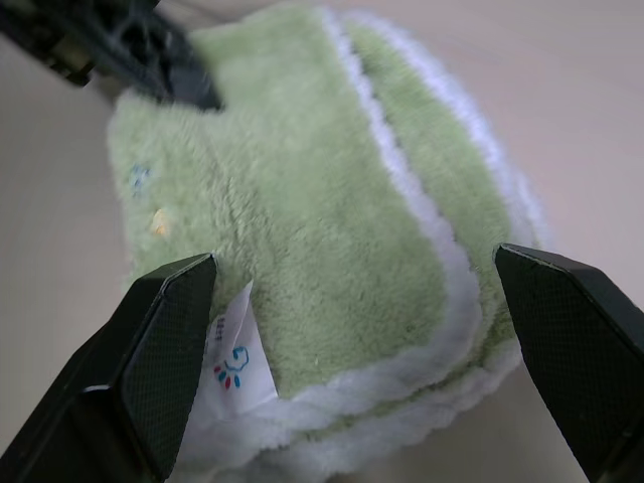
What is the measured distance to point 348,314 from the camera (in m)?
0.10

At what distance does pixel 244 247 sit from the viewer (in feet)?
0.37

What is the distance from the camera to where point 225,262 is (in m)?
0.11

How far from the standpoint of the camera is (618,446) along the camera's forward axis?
0.06 metres

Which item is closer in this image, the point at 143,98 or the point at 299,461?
the point at 299,461

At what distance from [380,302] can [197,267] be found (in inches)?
1.84

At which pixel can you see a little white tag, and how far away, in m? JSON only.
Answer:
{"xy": [233, 367], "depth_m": 0.092}

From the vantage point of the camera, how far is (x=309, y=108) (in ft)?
0.45

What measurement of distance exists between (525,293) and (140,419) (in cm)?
8.0

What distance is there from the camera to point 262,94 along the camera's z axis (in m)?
0.14

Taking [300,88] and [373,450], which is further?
[300,88]

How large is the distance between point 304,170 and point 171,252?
0.05 meters

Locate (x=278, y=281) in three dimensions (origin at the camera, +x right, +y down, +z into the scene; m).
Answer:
(-0.010, 0.011, 0.107)

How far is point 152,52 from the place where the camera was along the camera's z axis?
13.5 cm

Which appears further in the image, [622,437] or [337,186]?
[337,186]

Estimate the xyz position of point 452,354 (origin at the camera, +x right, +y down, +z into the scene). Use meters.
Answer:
(0.034, 0.028, 0.098)

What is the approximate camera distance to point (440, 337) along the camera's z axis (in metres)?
0.10

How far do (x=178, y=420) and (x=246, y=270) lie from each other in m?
0.04
